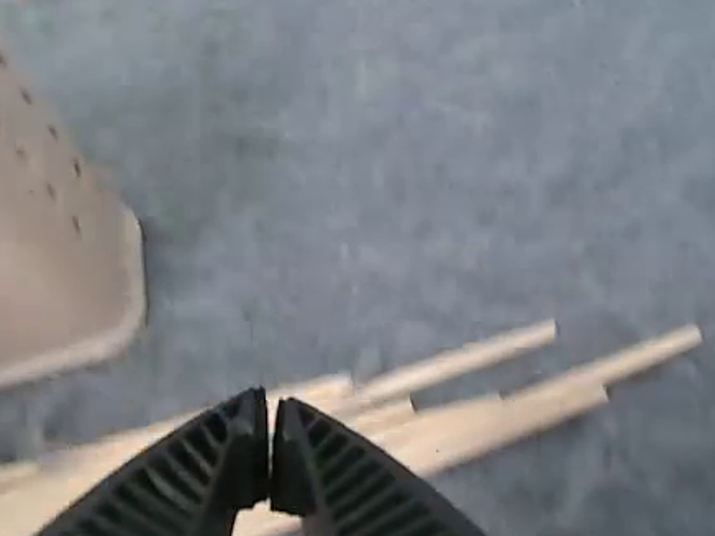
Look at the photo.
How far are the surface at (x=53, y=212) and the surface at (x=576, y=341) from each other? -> 15.7cm
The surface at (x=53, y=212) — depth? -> 21.6cm
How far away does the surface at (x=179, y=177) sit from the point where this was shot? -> 28.1cm
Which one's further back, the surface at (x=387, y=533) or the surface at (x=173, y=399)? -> The surface at (x=173, y=399)
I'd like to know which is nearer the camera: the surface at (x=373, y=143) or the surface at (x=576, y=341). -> The surface at (x=576, y=341)
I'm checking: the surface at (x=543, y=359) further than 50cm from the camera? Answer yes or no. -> No
